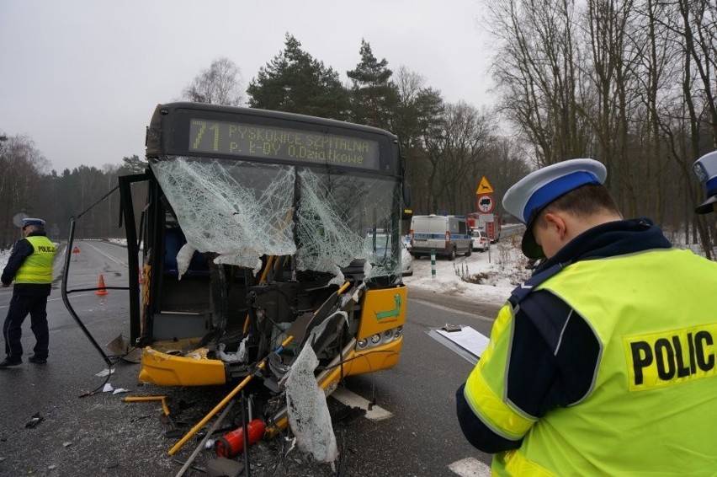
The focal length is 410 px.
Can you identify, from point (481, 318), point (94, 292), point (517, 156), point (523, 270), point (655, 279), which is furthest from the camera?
point (517, 156)

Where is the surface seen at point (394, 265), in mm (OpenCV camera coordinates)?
(380, 282, 4391)

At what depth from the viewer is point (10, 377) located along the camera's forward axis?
16.7 ft

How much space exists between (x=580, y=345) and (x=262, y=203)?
3.18m

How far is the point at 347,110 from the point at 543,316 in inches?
1199

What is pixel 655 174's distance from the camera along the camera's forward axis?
21.6 meters

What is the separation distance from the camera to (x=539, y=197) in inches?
53.6

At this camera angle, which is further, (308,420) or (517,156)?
(517,156)

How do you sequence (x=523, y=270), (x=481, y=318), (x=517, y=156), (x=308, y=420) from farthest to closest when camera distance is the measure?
(x=517, y=156)
(x=523, y=270)
(x=481, y=318)
(x=308, y=420)

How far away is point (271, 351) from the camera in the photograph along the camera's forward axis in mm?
3736

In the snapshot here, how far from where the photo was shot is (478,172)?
5131 cm

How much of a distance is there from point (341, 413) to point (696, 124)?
18.0 meters

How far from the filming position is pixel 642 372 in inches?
40.6

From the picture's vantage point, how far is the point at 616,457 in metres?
1.06

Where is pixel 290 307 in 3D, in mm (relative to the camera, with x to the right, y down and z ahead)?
(-632, 640, 3855)

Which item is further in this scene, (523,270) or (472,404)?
(523,270)

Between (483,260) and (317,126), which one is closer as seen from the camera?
(317,126)

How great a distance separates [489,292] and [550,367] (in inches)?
444

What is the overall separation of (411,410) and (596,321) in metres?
3.25

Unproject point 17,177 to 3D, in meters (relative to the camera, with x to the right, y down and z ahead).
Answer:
(-37.02, -6.62, 44.81)

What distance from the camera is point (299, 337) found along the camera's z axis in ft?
11.9

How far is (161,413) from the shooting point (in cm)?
391

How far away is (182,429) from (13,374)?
329 centimetres
